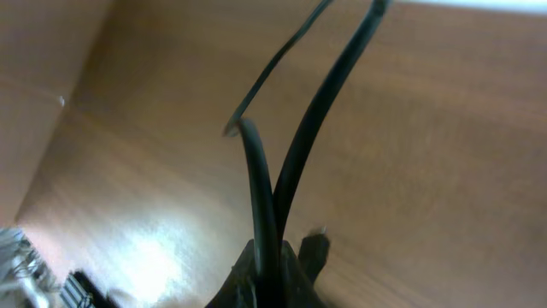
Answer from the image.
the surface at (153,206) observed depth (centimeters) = 58
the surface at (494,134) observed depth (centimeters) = 35
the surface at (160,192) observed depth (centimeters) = 58
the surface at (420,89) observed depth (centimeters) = 39
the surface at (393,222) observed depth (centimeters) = 38
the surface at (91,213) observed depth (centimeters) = 66
